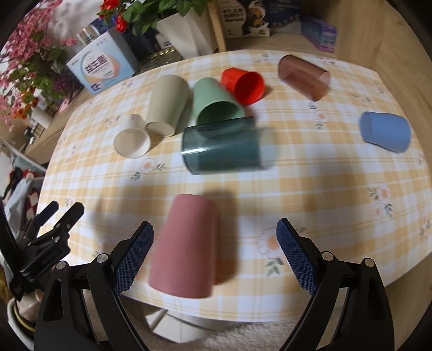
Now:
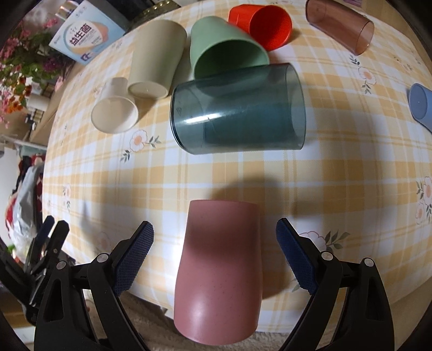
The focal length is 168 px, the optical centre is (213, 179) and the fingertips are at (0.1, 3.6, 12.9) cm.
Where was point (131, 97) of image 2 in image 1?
[146, 132]
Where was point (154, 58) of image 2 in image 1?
[167, 105]
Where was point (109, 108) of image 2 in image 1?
[125, 138]
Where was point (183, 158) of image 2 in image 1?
[183, 179]
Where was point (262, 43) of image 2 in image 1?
[242, 101]
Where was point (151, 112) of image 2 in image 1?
[159, 145]
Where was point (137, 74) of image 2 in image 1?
[154, 115]
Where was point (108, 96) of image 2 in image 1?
[130, 127]
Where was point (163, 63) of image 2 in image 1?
[173, 110]
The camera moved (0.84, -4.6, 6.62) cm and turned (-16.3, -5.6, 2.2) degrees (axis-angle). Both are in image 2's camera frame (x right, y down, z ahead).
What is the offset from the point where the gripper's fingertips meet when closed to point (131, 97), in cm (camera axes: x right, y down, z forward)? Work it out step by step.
Match in image 1: (146, 132)
Lens distortion: too large to triangulate
Estimated depth ≈ 16.8 cm
Right of the camera ≈ -9.9 cm
Down from the camera ≈ -10.0 cm
Offset = (right, down, depth) - fingertips = (-9.9, -10.0, 16.8) - (0.1, 3.6, 12.9) = (-10.0, -13.6, 3.9) cm
Between the fingers? no
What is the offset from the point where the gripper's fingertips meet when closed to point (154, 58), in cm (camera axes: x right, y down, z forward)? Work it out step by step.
Match in image 1: (167, 105)
Lens distortion: too large to triangulate
Estimated depth ≈ 14.5 cm
Right of the camera ≈ -6.7 cm
Down from the camera ≈ -13.8 cm
Offset = (right, down, depth) - fingertips = (-6.7, -13.8, 14.5) - (0.1, 3.6, 12.9) = (-6.8, -17.4, 1.6) cm
Between the fingers? no
